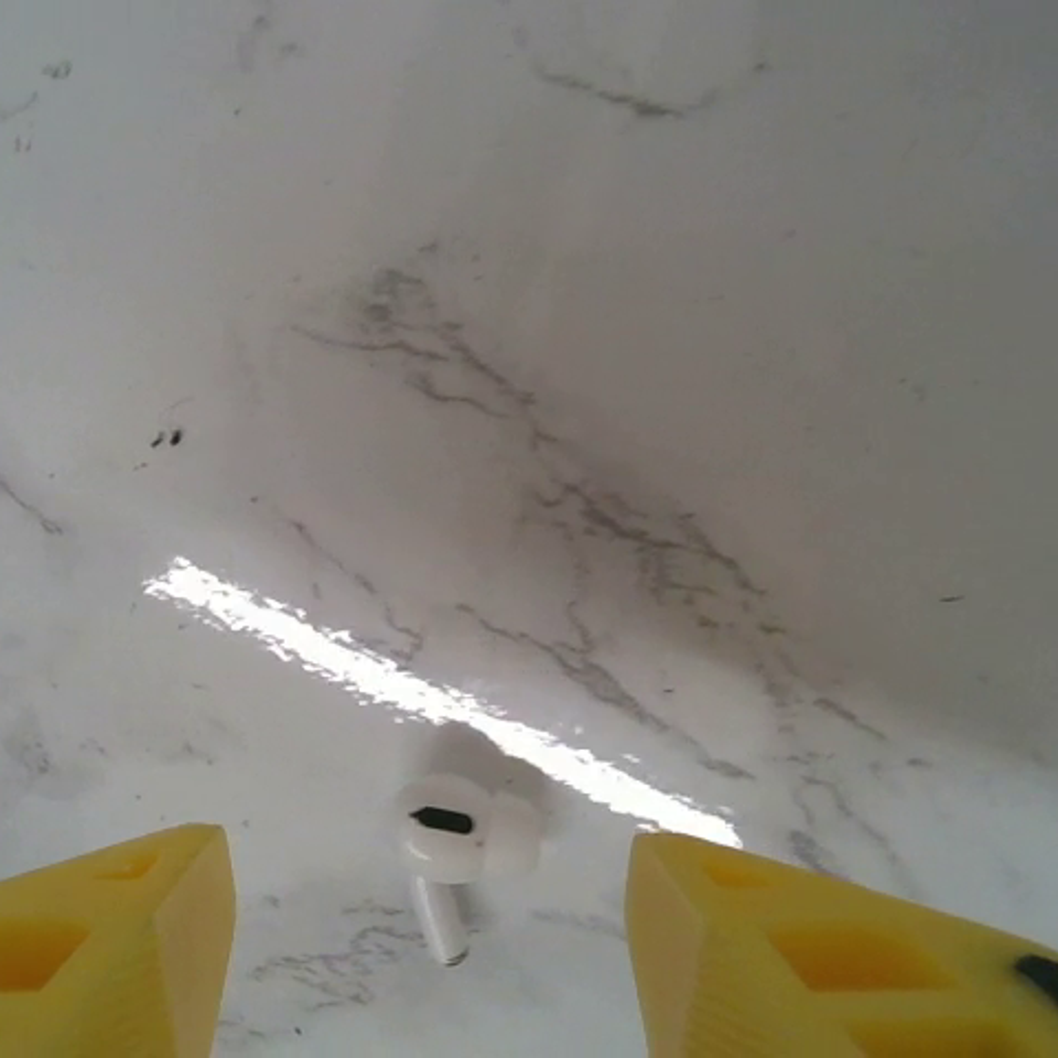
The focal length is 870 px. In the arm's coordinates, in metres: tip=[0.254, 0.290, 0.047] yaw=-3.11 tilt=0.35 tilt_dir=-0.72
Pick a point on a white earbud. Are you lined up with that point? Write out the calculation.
White earbud: at (466, 836)
Where the gripper would land: (498, 720)
Gap right in the picture: about -0.005 m
Gap up in the picture: about -0.018 m
Picture right, in the arm's axes = (cos(yaw), sin(yaw)) = (cos(-3.11), sin(-3.11)) = (-1.000, -0.032)
Picture up, in the arm's axes = (-sin(yaw), cos(yaw)) = (0.032, -1.000)
Move = gap right * picture right + gap up * picture up = -0.005 * (-1.000, -0.032) + (-0.018) * (0.032, -1.000) = (0.004, 0.018) m
New position = tip + move = (0.254, 0.290) + (0.004, 0.018) = (0.258, 0.308) m
Distance to move = sqrt(0.004^2 + 0.018^2) = 0.018 m
Lined up (within 0.02 m)? 0.018 < 0.02, so yes
